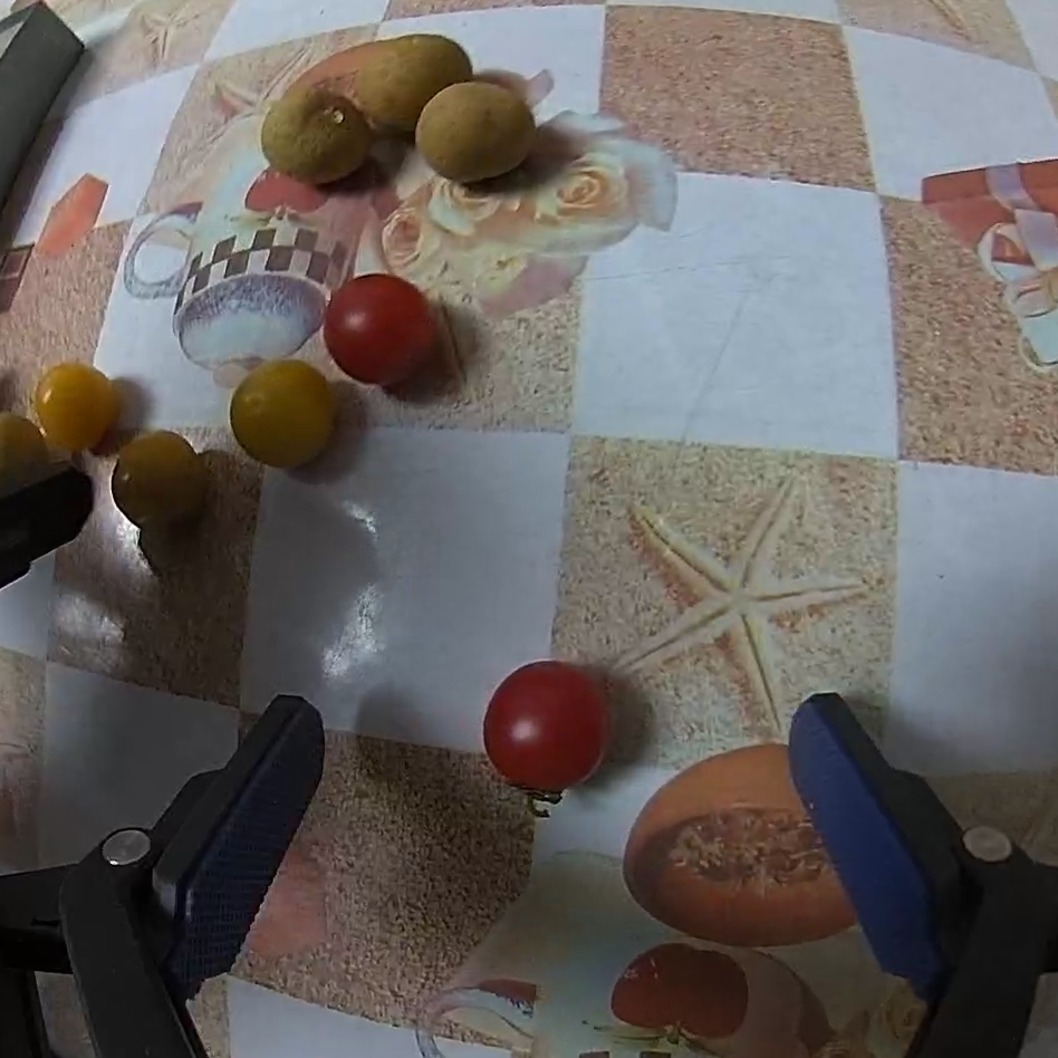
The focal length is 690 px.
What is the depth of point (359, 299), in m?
0.12
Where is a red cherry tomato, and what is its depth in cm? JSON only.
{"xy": [549, 710], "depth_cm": 10.7}
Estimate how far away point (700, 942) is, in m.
0.11
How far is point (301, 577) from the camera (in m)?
0.14
